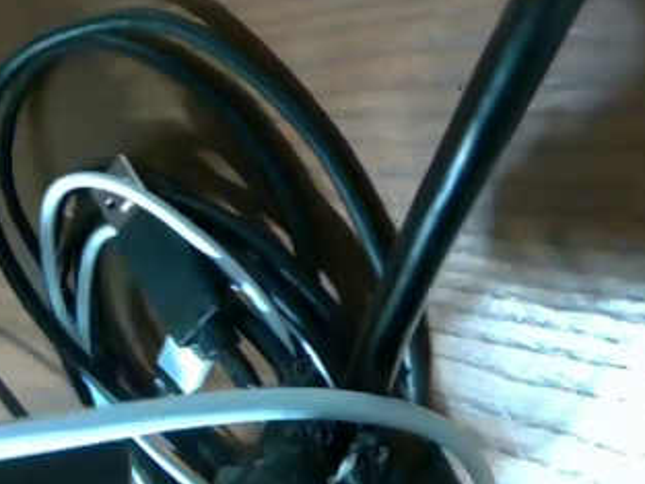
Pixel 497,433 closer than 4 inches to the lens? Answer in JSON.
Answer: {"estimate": false}
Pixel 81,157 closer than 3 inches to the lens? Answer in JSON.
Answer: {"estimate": false}
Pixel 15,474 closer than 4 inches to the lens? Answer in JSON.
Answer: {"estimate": false}
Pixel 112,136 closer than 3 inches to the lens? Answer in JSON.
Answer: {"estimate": false}
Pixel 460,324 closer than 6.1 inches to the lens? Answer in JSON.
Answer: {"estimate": true}
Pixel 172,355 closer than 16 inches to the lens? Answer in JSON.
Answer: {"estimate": true}
